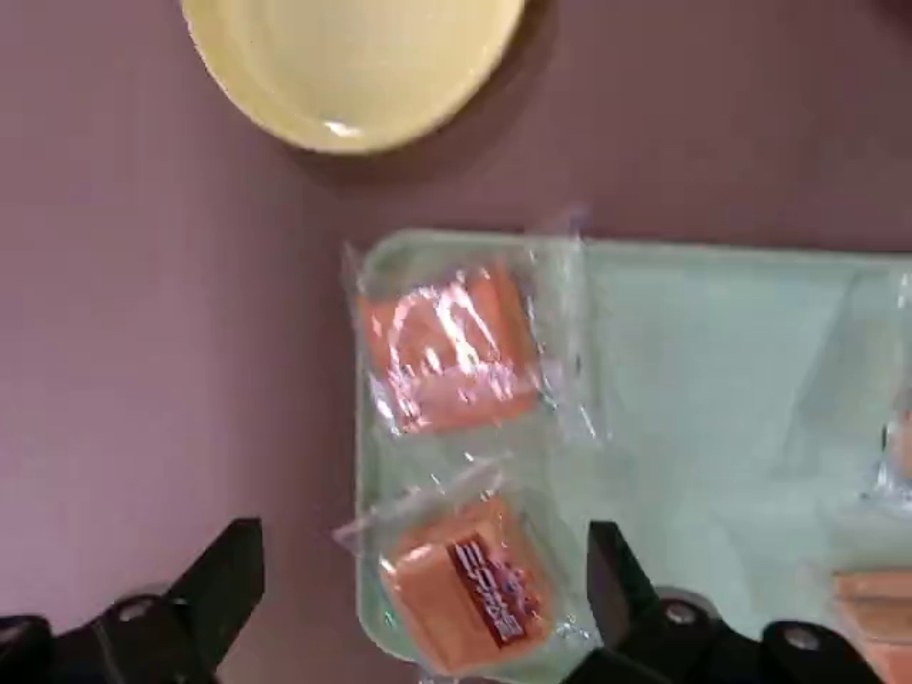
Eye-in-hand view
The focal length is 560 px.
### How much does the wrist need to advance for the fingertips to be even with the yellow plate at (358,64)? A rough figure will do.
0.16 m

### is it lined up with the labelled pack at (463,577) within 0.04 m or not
no

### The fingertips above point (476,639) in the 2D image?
yes

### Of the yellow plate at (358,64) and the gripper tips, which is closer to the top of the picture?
the yellow plate at (358,64)

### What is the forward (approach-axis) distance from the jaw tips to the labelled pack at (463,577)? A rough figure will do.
0.11 m

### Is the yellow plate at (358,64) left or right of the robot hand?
left

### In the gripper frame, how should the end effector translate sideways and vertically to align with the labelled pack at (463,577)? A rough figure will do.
right by 0.01 m / down by 0.08 m

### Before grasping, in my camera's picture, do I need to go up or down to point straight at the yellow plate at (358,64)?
up

